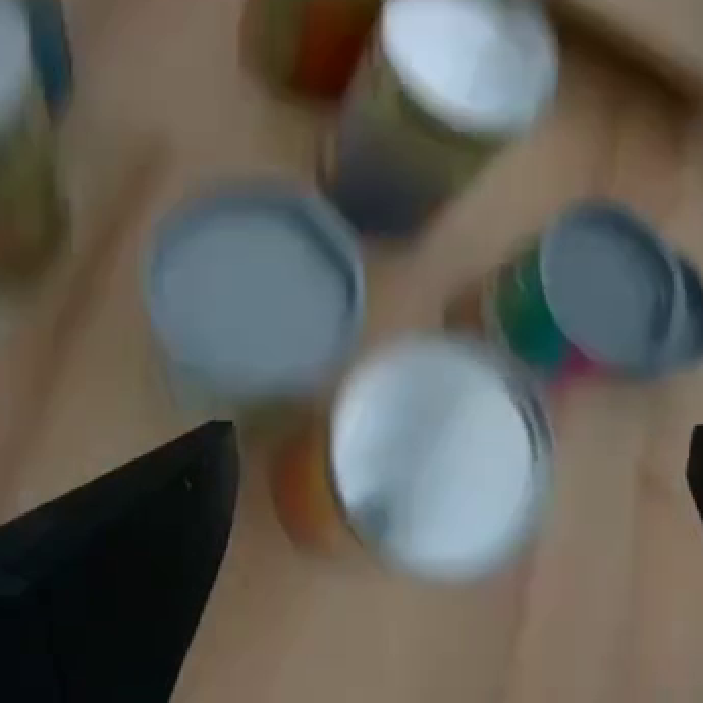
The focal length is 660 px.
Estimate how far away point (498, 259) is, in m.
0.325
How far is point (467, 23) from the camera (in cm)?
22.9
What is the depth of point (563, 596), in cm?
29.6
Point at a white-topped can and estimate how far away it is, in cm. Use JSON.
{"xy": [455, 84], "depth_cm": 22.0}
